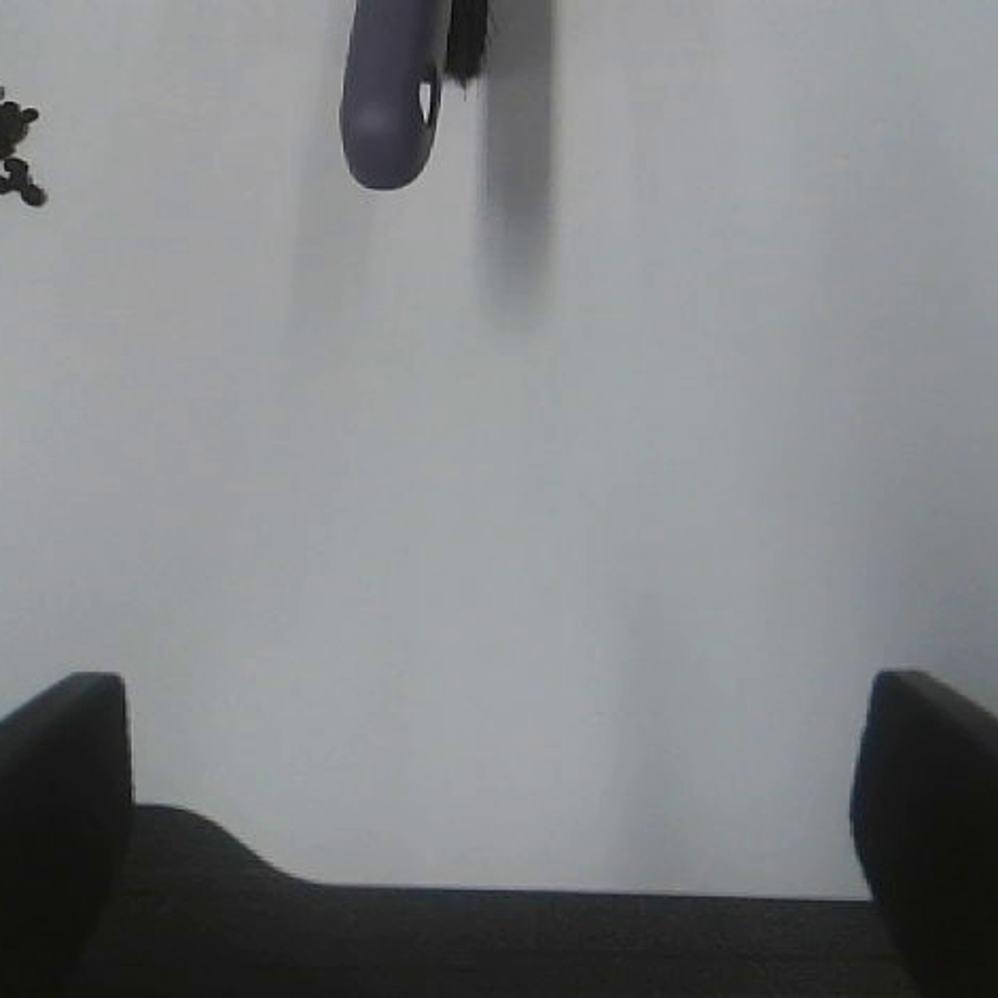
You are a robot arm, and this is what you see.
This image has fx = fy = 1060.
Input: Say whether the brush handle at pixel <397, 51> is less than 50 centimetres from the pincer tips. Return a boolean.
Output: True
